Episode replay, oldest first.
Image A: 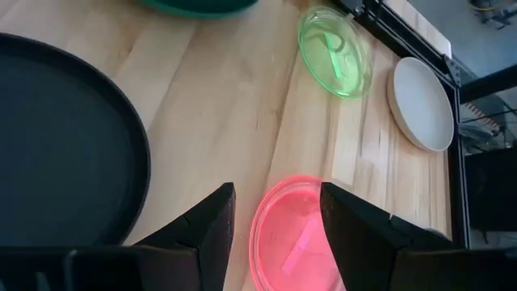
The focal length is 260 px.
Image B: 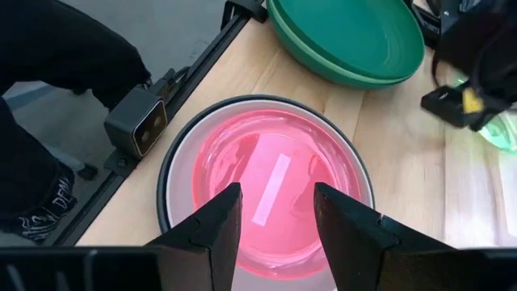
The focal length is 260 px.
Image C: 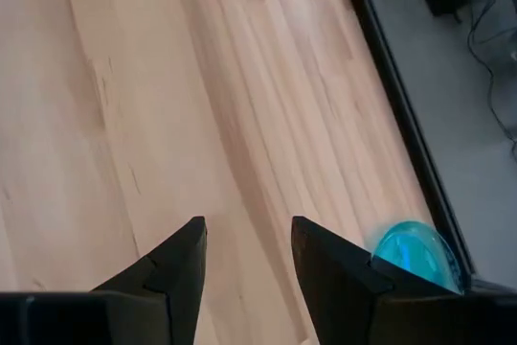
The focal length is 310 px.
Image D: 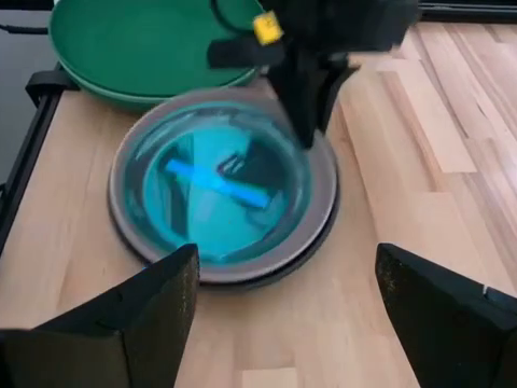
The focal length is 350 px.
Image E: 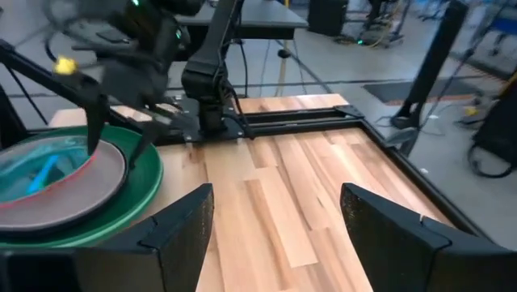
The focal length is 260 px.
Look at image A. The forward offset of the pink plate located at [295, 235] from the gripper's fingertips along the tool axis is 149mm.
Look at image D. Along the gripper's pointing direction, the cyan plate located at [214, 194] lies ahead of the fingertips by 182mm.
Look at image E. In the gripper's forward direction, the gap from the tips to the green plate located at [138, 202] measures 229mm.
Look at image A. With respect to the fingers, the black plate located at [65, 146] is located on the left.
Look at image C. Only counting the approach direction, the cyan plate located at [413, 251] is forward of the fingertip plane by 249mm.
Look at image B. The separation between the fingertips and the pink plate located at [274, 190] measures 145mm.
